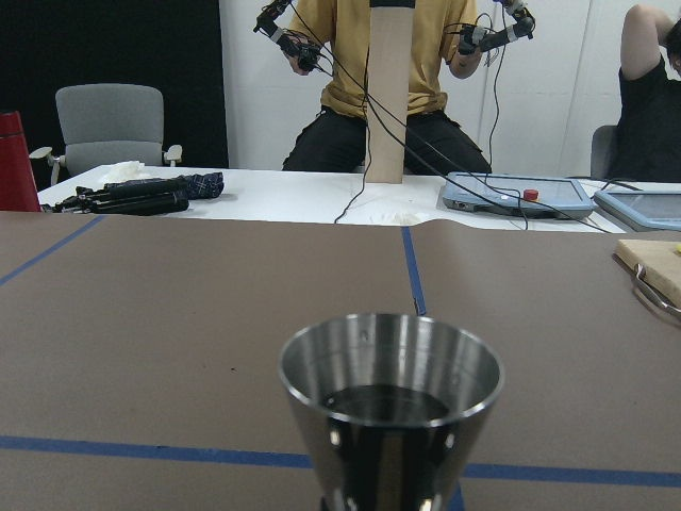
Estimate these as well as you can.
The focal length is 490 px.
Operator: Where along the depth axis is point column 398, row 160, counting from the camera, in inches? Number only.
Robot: 47.3
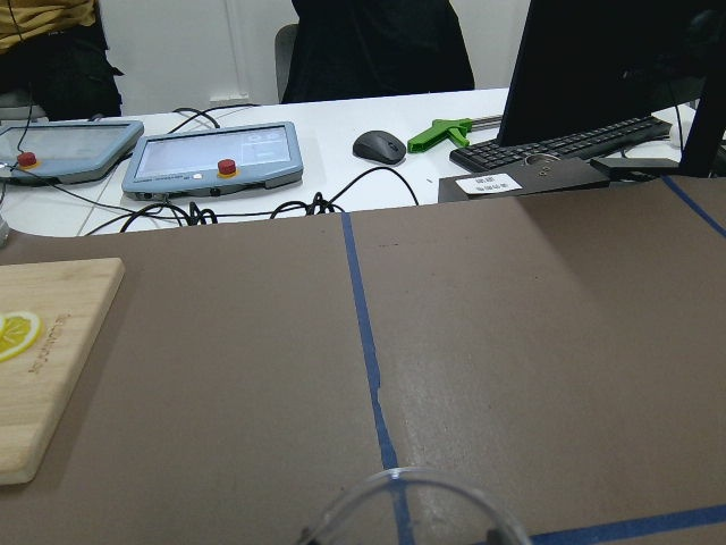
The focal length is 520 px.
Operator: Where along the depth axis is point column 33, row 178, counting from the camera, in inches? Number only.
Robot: 35.2
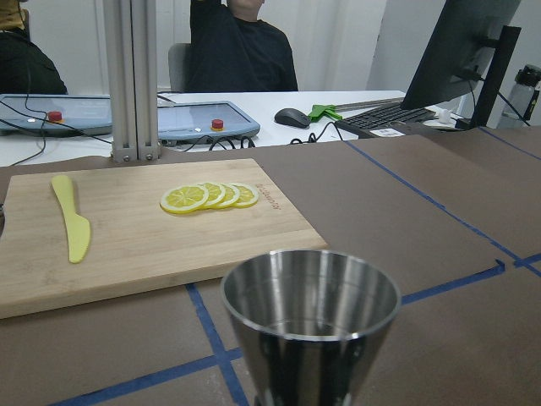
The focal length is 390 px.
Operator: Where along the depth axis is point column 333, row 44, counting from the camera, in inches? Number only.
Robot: 96.1
